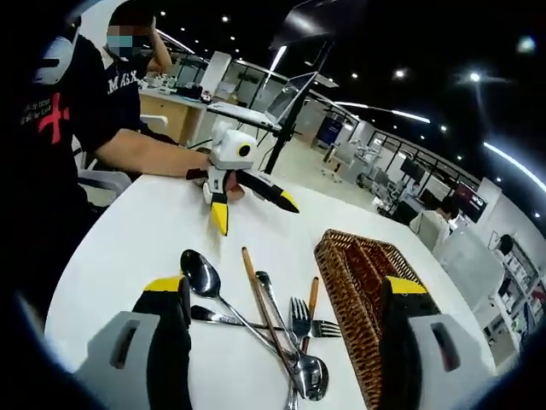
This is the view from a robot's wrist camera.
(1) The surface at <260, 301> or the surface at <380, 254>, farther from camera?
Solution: The surface at <380, 254>.
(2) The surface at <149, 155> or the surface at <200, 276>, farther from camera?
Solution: The surface at <149, 155>.
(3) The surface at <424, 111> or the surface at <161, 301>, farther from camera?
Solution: The surface at <424, 111>.
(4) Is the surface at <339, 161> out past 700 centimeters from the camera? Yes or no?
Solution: No.
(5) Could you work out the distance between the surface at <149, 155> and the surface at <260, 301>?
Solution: 36.2 centimeters.
